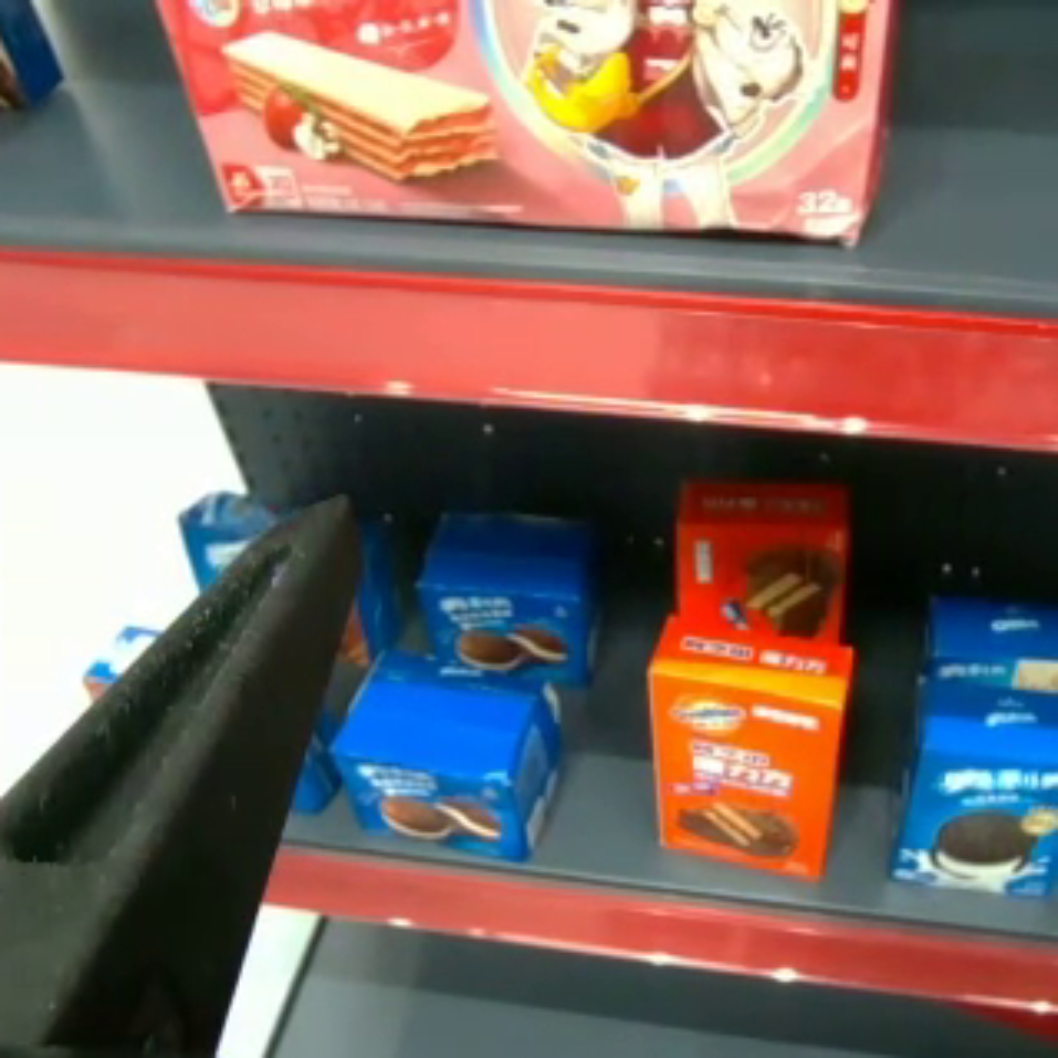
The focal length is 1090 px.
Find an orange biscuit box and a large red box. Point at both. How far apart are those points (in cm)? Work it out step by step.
Orange biscuit box: at (747, 694), depth: about 56.5 cm
Large red box: at (578, 114), depth: about 34.1 cm
Difference across the image: about 20.9 cm
Depth difference = 56.5 - 34.1 = 22.4 cm
Distance = sqrt(difference across the image^2 + depth difference^2) = sqrt(20.9^2 + 22.4^2) = 30.6 cm
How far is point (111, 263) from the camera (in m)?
0.371
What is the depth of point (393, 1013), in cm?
104.3
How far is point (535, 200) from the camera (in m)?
0.364
